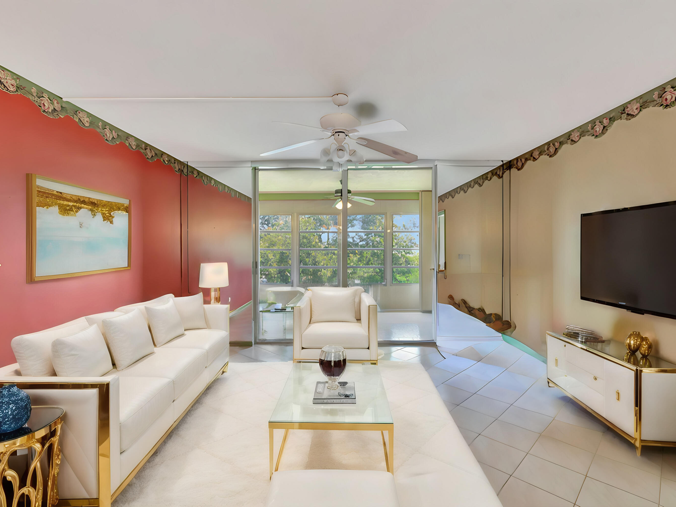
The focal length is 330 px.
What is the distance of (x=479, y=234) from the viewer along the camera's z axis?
4.47m

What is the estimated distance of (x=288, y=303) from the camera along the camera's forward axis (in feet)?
14.6

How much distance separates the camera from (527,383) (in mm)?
3081

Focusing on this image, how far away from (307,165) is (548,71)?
284 centimetres

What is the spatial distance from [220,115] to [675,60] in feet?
10.6

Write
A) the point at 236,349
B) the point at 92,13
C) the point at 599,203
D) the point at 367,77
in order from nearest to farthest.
the point at 92,13 → the point at 367,77 → the point at 599,203 → the point at 236,349

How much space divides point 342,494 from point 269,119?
2.79m

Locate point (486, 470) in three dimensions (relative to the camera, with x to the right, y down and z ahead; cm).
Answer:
(85, 125, 188)

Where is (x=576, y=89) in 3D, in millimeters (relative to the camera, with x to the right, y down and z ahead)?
(1721, -1184, 2340)

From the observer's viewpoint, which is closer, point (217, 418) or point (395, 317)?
point (217, 418)

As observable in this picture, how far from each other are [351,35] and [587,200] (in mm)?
2648

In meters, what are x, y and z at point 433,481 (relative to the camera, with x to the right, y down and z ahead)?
(0.51, 1.22, 1.76)

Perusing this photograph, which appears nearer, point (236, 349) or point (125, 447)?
point (125, 447)

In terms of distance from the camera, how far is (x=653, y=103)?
7.68ft

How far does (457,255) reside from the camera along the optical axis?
4501mm

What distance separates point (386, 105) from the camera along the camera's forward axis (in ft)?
8.64

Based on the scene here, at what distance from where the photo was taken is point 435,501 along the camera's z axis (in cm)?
161

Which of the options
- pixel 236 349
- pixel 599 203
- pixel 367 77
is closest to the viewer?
pixel 367 77

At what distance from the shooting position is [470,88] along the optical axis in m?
2.37

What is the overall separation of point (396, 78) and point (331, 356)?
1.90 m

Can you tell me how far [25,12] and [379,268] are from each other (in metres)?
3.80

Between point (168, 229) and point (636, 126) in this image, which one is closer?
point (636, 126)

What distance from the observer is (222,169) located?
444 cm
